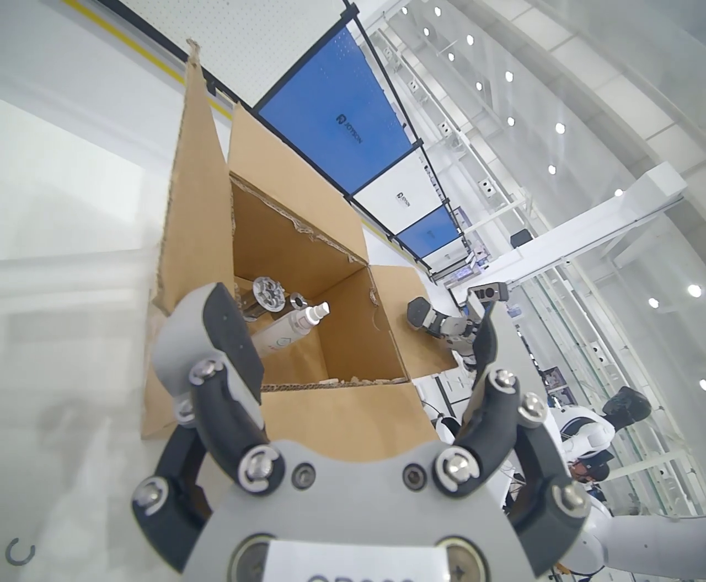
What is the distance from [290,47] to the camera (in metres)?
1.760

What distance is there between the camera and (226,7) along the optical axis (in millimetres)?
1465

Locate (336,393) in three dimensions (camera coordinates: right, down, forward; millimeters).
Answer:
(-20, 96, 247)

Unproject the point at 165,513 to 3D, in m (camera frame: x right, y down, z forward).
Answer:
(-0.047, 0.054, 0.060)

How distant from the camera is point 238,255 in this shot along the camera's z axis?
15.56 inches

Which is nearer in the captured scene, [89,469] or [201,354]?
[201,354]

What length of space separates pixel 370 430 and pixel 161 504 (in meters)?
0.225

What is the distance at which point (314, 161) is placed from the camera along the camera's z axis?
2.660 metres

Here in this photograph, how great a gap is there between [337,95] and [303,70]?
33.7 centimetres

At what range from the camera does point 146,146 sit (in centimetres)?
120.1

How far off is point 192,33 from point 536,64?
586.3 cm

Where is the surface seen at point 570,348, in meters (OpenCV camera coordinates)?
(4.866, 1.324, 5.854)

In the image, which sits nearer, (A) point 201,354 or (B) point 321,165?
(A) point 201,354

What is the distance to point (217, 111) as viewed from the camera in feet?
5.962

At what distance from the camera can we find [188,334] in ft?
0.258

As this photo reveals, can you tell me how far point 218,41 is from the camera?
160.3 cm

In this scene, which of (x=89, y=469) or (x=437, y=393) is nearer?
(x=89, y=469)

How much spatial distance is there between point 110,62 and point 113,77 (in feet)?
0.404

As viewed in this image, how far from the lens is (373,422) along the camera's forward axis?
27.0 centimetres

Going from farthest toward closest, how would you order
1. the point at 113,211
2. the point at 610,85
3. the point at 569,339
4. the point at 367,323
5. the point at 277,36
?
the point at 569,339
the point at 610,85
the point at 277,36
the point at 367,323
the point at 113,211

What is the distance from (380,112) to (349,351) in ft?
8.516

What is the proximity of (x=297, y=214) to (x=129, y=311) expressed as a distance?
0.229m

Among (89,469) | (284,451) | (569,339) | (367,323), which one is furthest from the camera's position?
(569,339)
